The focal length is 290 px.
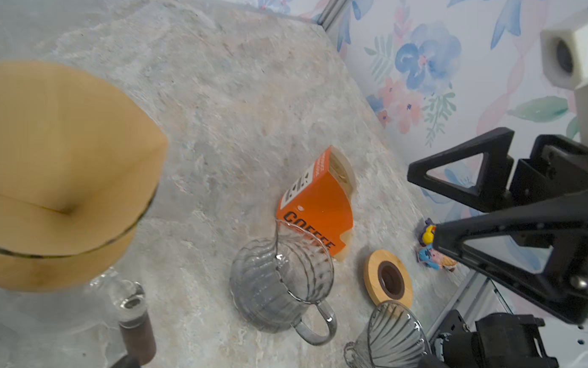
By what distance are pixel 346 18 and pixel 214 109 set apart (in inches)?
22.42

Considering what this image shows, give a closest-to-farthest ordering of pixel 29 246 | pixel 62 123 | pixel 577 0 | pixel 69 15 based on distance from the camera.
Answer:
pixel 29 246 → pixel 62 123 → pixel 69 15 → pixel 577 0

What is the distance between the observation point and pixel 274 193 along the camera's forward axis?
45.1cm

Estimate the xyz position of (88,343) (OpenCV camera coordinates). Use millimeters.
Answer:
(-188, 136, 243)

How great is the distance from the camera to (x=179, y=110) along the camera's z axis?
42.4cm

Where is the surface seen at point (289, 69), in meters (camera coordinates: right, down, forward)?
(-0.012, -0.229, 0.640)

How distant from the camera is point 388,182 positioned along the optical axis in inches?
25.64

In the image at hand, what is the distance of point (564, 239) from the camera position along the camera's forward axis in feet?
0.508

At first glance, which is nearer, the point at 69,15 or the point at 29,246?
the point at 29,246

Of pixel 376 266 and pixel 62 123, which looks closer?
pixel 62 123

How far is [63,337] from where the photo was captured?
0.236 m

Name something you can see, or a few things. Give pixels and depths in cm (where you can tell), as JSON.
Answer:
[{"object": "wooden ring", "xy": [388, 274]}, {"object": "brown paper coffee filter", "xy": [22, 151], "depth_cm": 15.1}]

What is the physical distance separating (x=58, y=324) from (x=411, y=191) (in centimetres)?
67.0

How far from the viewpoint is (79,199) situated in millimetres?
183

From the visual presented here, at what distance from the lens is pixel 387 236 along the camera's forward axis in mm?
561

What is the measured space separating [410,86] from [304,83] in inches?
11.60

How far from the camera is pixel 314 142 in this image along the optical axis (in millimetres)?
569

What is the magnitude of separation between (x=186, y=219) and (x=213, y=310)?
0.109m
